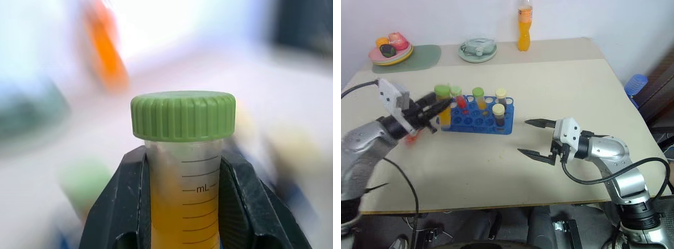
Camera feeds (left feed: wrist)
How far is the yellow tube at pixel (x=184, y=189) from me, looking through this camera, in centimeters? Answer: 7.9
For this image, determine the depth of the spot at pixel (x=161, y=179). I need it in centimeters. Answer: 8.1
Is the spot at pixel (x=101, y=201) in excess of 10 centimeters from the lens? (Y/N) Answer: N
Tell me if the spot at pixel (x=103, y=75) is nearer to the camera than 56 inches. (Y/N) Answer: Y
